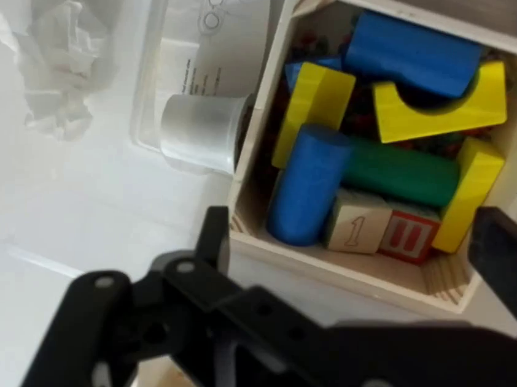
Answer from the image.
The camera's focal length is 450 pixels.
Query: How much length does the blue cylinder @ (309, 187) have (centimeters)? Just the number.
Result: 6.3
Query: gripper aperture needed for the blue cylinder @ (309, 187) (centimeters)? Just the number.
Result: 2.9
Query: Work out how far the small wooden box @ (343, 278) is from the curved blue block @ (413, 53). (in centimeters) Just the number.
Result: 11.8
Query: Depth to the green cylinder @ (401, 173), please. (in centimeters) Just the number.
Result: 24.2
